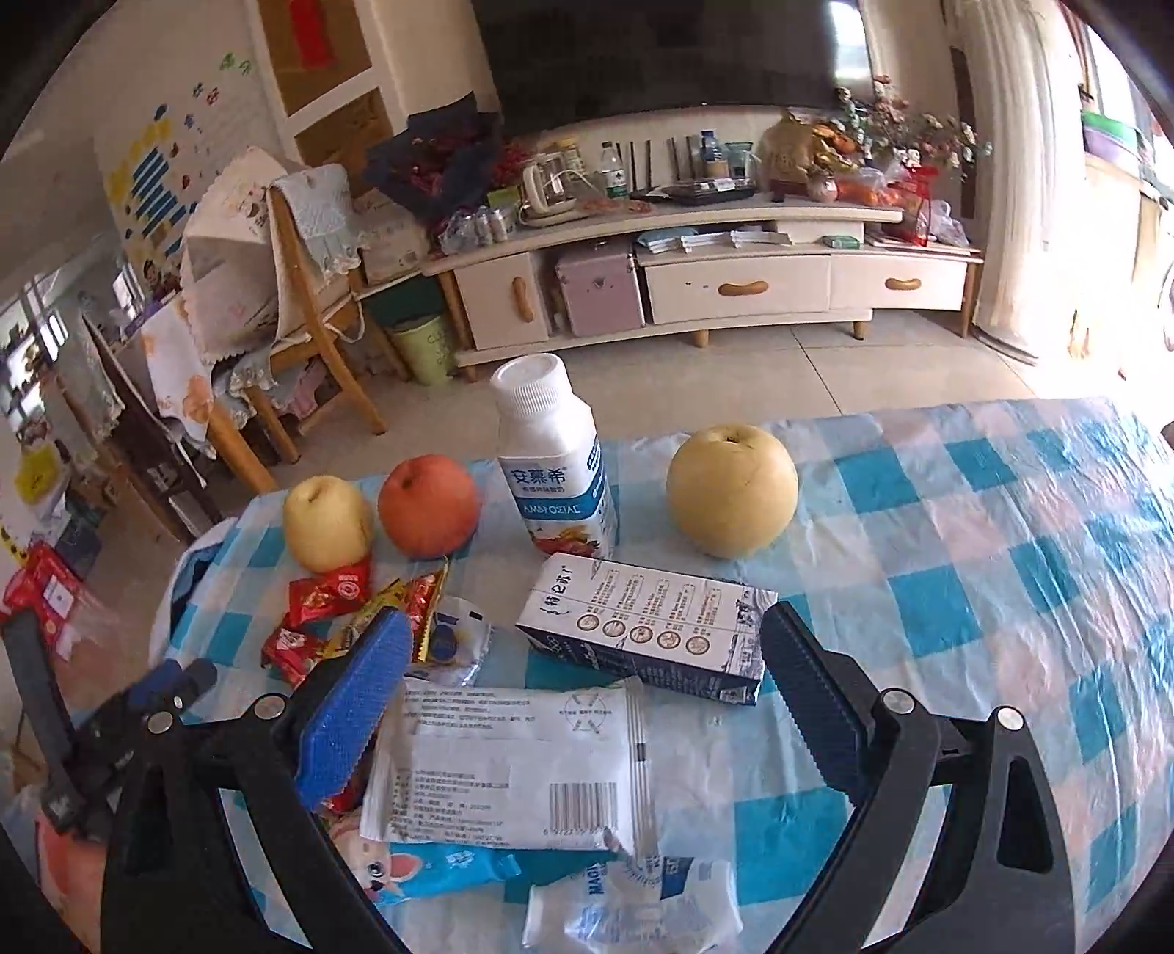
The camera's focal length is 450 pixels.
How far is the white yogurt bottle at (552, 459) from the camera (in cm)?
24.3
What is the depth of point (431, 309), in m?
1.358
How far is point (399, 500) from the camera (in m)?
0.292
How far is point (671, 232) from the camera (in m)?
1.137
